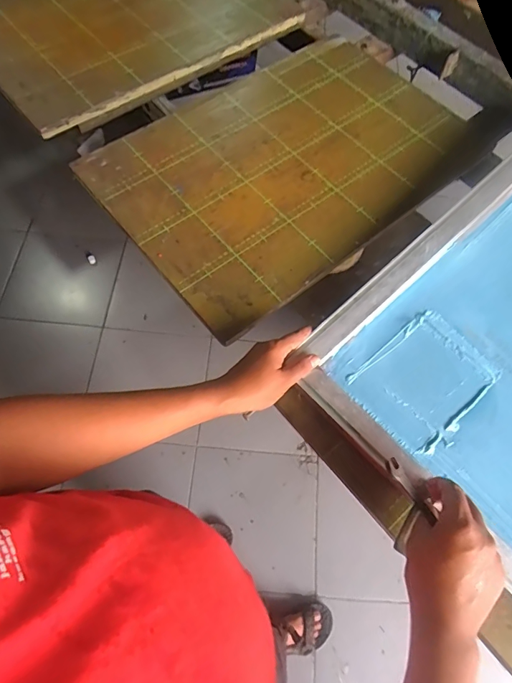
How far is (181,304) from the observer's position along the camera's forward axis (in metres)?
1.56

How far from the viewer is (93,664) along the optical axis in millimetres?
200

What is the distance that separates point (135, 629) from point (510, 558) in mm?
385

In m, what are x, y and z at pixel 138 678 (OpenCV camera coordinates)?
(-0.060, 0.171, 0.215)

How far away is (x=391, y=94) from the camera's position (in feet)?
2.48

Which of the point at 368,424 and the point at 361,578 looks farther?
the point at 361,578

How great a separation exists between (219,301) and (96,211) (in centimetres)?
129.4

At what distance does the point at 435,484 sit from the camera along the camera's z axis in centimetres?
40.8

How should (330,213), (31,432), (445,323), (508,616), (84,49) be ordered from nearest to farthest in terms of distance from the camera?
(31,432), (508,616), (445,323), (330,213), (84,49)

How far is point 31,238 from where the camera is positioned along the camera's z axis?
1.72 m

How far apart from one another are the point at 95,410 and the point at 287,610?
1.11 metres

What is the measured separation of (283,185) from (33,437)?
0.51 metres

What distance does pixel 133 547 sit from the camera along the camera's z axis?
0.28m

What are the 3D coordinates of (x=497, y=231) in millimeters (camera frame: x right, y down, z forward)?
(343, -157, 600)

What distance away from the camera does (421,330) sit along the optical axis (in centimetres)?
55.0

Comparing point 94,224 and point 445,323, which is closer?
point 445,323

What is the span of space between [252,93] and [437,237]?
0.43 metres

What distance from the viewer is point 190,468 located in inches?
53.78

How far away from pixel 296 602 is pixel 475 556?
3.413ft

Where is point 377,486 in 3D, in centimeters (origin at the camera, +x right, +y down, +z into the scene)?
(13.8, 16.4, 47.9)

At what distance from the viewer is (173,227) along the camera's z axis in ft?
2.04

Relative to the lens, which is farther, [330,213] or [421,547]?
[330,213]

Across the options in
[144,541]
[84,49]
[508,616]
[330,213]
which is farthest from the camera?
[84,49]
